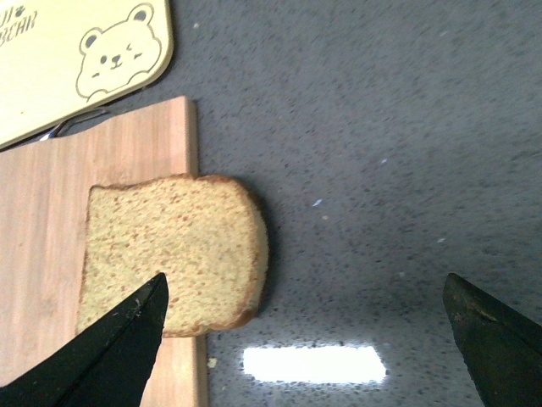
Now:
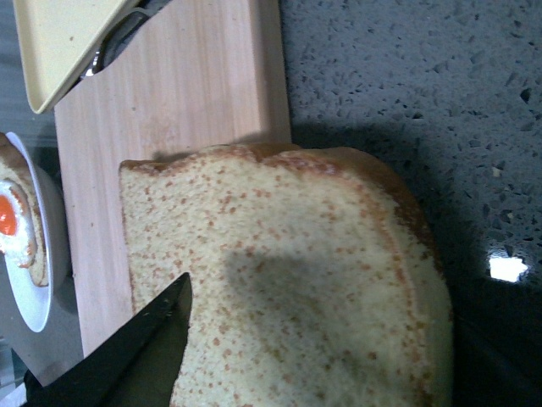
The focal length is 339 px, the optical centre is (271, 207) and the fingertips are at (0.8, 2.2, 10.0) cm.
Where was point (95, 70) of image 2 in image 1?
[51, 137]
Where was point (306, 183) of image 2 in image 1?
[216, 186]
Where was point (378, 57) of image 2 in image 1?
[247, 146]
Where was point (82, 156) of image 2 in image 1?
[23, 192]
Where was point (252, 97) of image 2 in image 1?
[184, 158]
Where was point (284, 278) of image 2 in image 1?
[203, 225]
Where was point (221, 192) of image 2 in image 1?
[172, 194]
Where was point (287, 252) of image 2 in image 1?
[205, 214]
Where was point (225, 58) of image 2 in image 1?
[169, 140]
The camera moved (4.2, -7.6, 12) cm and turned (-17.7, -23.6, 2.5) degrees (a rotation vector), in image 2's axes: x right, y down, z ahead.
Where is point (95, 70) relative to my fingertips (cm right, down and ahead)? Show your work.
Same point in image 1: (51, 137)
Lens distortion: small
With the camera's turn undone = (51, 137) rotated by (17.7, 23.6, -2.5) degrees = (199, 44)
Shift in x = 199 − 95 = 104 px
Pixels from centre = 199 − 271 = -72 px
Depth = (focal length × move right − pixels from centre × move ahead) ÷ shift = (339 × 4.2 − (-72) × 12) ÷ 104 = (1423.8 − (-864)) ÷ 104 = 2287.8 ÷ 104 = 22.0 cm
Right of the camera ≈ -11.6 cm
Down from the camera ≈ -9.0 cm
From the fingertips = (right, down, depth) − fingertips = (-11.6, -9.0, 22.0) − (0.8, 2.2, 10.0) = (-12.4, -11.2, 12.0) cm
Between the fingers? no
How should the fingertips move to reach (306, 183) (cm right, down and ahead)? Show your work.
Same point in image 1: (216, 186)
Lens distortion: small
With the camera's turn undone = (216, 186) rotated by (17.7, 23.6, -2.5) degrees = (357, 72)
Shift in y = 72 − 183 = -111 px
Pixels from centre = 72 − 207 = -135 px
Depth = (focal length × move down − pixels from centre × move ahead) ÷ shift = (339 × (-7.6) − (-135) × 12) ÷ (-111) = (-2576.4 − (-1620)) ÷ (-111) = -956.4 ÷ (-111) = 8.6 cm
Right of the camera = (x − centre x) × depth ÷ focal length = (306 − 271) × 8.6 ÷ 339 = 0.9 cm
Down from the camera = (y − centre y) × depth ÷ focal length = (183 − 207) × 8.6 ÷ 339 = -0.6 cm
From the fingertips = (right, down, depth) − fingertips = (0.9, -0.6, 8.6) − (0.8, 2.2, 10.0) = (0.1, -2.8, -1.4) cm
Between the fingers? no
